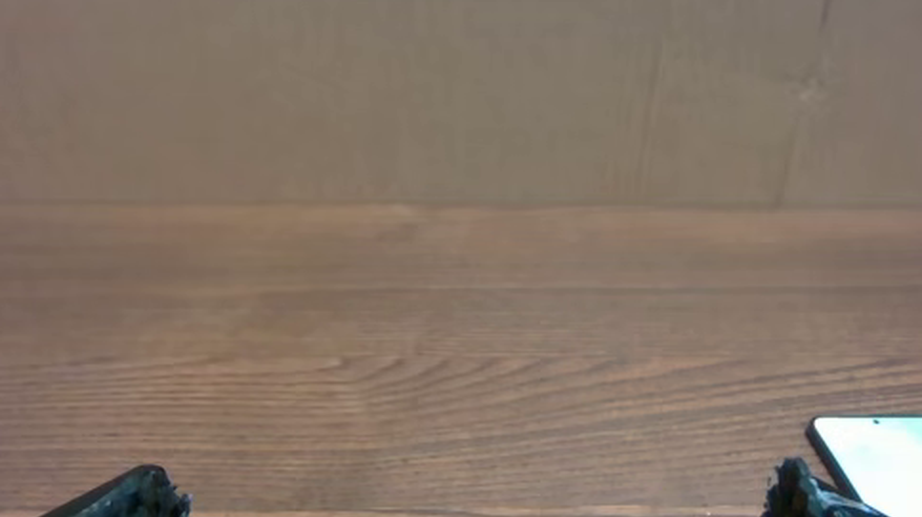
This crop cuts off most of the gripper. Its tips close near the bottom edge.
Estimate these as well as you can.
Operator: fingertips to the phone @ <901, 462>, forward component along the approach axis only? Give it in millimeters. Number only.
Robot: 177
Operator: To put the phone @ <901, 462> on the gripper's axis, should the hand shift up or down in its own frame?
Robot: down
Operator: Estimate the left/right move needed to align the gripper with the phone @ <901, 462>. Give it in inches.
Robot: right 8.7
